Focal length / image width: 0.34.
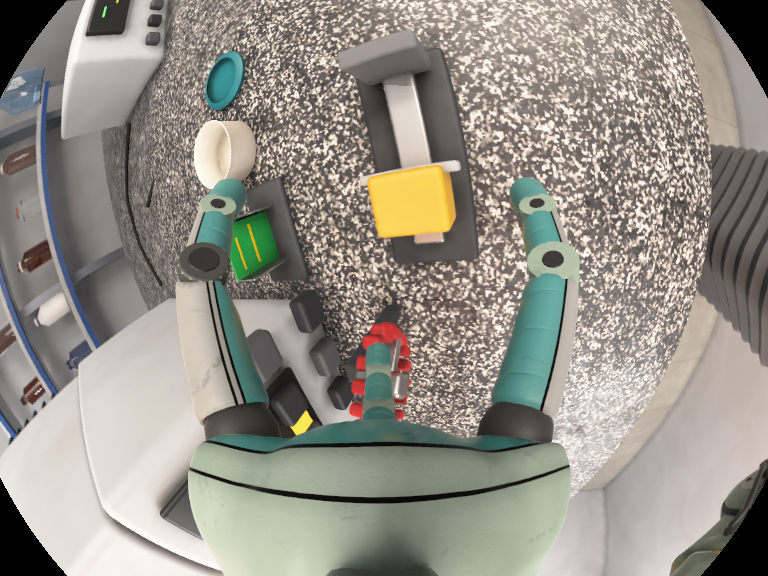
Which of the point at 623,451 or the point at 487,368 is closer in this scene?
the point at 487,368

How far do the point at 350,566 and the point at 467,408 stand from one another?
0.484m

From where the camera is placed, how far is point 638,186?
7.12 inches

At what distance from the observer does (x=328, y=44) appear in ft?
0.750

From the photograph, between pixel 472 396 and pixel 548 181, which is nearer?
pixel 548 181

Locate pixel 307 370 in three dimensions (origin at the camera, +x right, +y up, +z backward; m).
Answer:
(-0.125, -0.135, -0.396)

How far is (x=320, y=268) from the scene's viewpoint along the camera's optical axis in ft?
1.305

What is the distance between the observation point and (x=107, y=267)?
1.136m

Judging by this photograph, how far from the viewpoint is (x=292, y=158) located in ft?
1.071

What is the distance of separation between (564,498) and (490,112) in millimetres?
312

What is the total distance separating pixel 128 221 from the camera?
67.0cm

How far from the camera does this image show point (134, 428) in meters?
0.171

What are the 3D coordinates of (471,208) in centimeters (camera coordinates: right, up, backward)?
(9.8, 8.9, -26.7)

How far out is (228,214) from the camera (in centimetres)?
8.4

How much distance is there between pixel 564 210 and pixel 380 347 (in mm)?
254

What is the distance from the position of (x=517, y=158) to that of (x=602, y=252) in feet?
0.515

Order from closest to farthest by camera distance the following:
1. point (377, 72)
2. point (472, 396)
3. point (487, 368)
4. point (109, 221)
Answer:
point (377, 72)
point (487, 368)
point (472, 396)
point (109, 221)

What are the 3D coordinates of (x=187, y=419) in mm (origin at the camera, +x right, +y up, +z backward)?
(-216, -145, -200)

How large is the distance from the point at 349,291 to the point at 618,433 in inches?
25.46

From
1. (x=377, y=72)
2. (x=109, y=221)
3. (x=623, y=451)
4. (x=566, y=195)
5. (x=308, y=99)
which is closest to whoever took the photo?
(x=377, y=72)

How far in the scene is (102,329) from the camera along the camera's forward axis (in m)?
1.076

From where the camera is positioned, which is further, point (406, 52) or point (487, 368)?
point (487, 368)

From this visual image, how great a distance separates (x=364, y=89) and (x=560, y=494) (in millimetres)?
348
